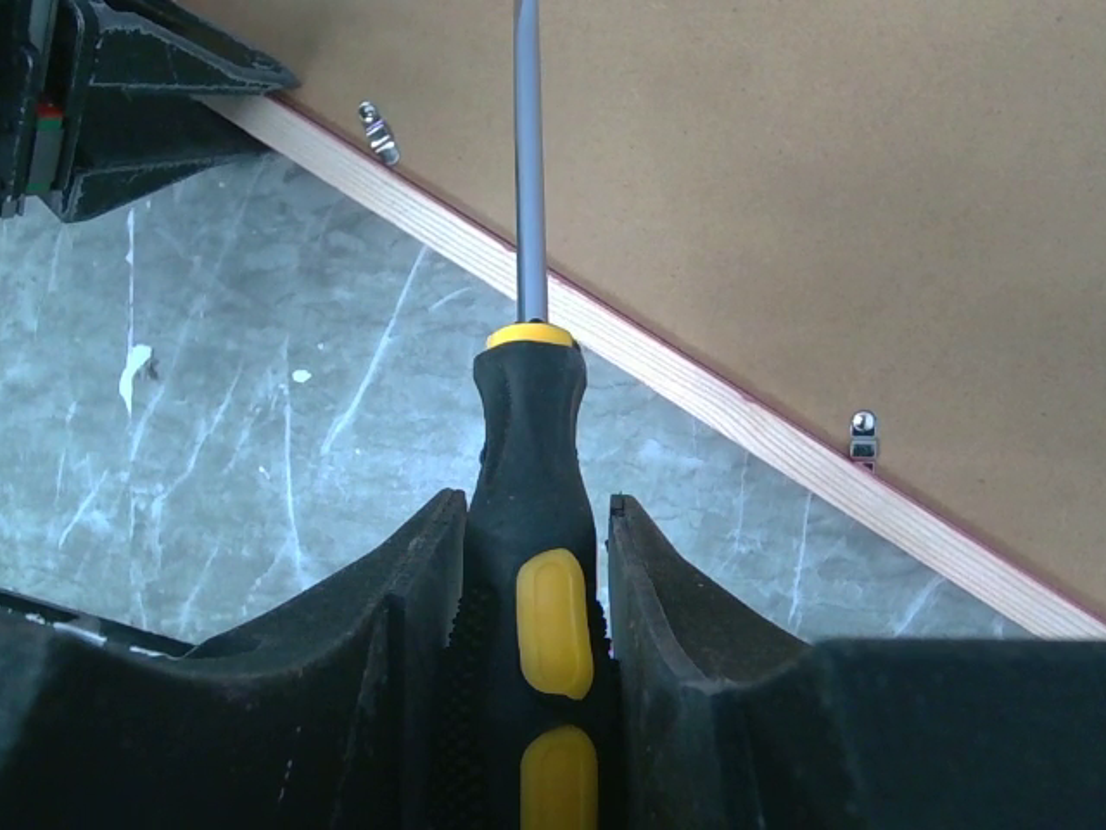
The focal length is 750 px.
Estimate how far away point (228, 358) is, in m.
0.31
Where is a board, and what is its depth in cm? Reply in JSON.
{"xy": [916, 208], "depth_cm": 22.9}
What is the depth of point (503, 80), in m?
0.26
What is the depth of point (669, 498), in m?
0.27
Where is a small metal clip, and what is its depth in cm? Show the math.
Position in the image: (377, 130)
Edges: (362, 102), (393, 164)
Size in the image = √((393 − 362)² + (164 − 102)²) = 69 px
Actual size ≈ 2.6 cm
Distance from the camera = focal length × actual size ÷ size in the image = 750 × 2.6 ÷ 69 = 28.3 cm
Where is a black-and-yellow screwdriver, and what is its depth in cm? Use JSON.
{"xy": [529, 773], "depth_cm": 9.6}
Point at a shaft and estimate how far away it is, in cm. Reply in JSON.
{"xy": [524, 35], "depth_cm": 17.9}
